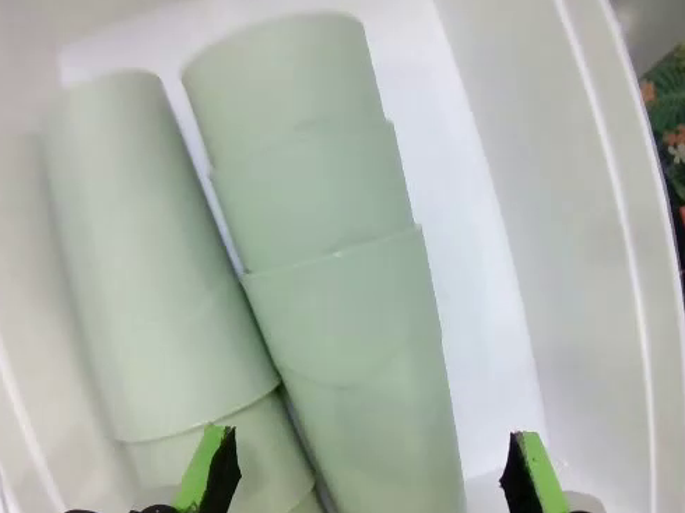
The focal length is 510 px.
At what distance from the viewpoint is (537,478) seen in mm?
105

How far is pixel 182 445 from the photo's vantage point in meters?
0.175

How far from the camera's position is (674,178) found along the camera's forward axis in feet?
1.655

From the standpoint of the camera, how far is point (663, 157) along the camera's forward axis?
0.513 metres

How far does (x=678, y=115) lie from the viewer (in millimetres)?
476

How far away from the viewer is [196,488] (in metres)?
0.104
